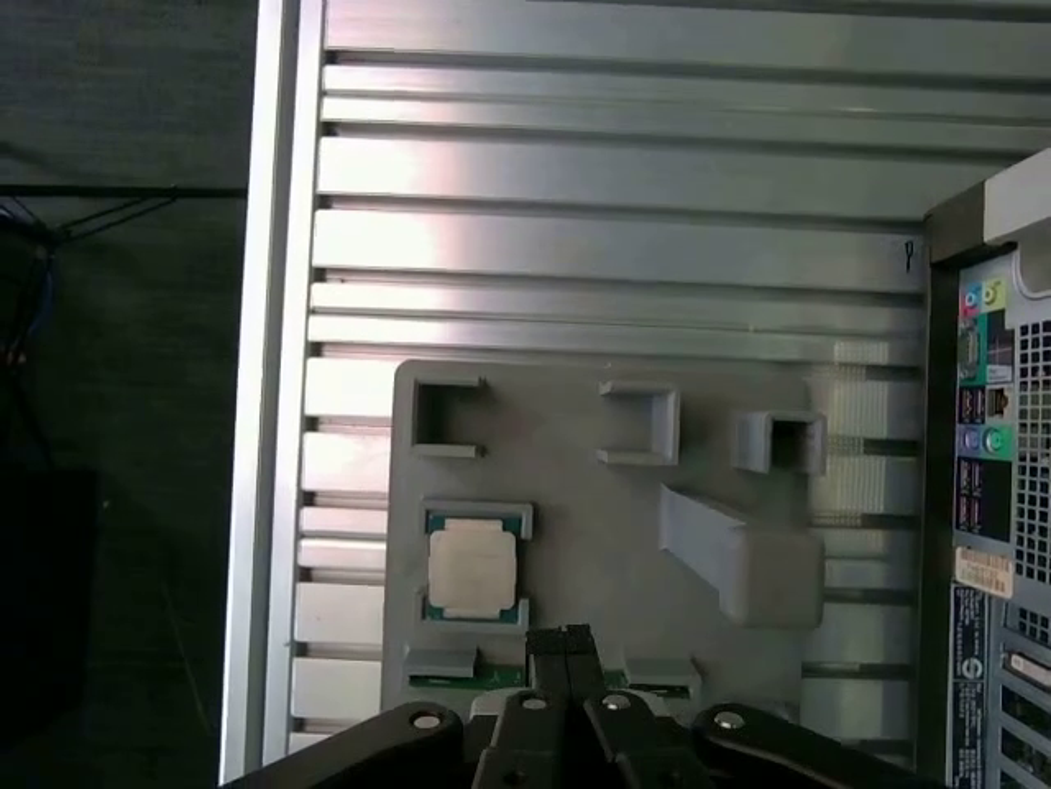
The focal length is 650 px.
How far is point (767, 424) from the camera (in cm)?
30.1
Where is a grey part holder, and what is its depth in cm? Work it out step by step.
Location: (764, 574)
Endpoints: (722, 612), (750, 526)
Apparent span = √((750 - 722)² + (612 - 526)²) = 90 px
Physical span ≈ 3.0 cm
Distance = focal length · physical span / apparent span = 650 · 3.0 / 90 = 21.7 cm
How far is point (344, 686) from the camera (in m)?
0.343
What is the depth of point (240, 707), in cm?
34.2
